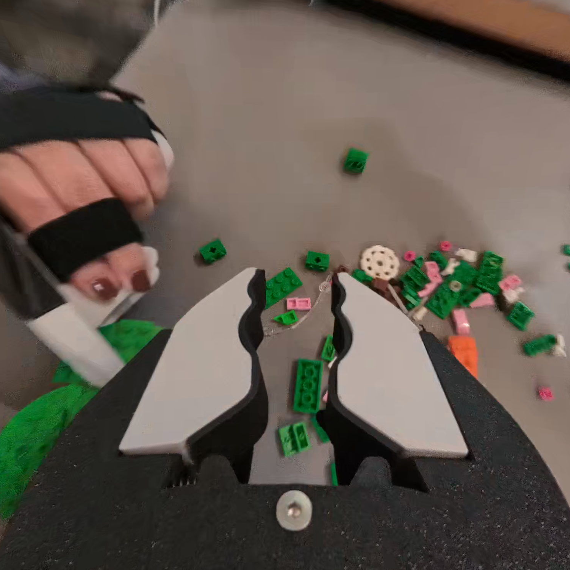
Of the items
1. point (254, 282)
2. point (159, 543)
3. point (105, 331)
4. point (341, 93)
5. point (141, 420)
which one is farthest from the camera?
point (341, 93)

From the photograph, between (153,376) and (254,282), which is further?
(254,282)

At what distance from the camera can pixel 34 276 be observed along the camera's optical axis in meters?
0.128

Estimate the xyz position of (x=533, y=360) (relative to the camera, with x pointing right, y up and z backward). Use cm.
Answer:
(17.6, -5.4, -20.7)

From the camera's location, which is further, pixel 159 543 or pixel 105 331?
pixel 105 331

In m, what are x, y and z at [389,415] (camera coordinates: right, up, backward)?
(0.023, -0.029, -0.066)

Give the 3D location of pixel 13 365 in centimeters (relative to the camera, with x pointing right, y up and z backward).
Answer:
(-16.9, -5.1, -19.7)

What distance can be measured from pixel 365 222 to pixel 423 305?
0.078 m

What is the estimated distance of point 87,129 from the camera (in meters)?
0.153

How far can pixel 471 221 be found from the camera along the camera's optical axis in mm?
244

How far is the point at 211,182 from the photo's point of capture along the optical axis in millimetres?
247

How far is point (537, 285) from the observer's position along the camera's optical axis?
0.226 metres

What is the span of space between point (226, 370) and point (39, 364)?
18.5 cm

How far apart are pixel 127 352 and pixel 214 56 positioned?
0.277 metres

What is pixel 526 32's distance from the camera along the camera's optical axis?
28.0 centimetres

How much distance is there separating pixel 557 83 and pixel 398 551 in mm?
429

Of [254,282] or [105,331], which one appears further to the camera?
[105,331]

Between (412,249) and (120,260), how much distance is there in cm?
19.6

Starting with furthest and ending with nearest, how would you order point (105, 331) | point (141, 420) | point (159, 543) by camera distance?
point (105, 331)
point (141, 420)
point (159, 543)

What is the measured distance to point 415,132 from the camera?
0.272 m

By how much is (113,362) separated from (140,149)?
0.108 meters

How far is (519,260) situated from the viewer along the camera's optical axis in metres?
0.233

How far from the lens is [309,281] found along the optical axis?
0.222 metres
